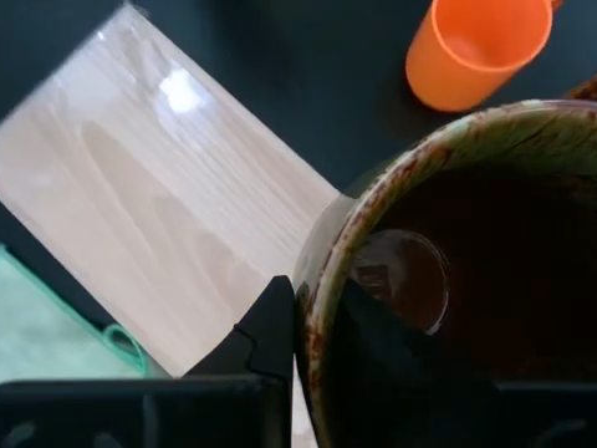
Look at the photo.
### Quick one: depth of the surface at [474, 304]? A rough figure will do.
18 centimeters

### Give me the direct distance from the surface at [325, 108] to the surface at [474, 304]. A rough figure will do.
26 centimeters

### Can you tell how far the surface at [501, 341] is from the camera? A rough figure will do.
16 centimeters

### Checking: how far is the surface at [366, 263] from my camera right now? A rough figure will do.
18 centimeters

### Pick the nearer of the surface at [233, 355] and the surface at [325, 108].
the surface at [233, 355]

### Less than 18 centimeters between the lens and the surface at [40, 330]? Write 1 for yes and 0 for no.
0

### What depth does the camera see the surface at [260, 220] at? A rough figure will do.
33 centimeters

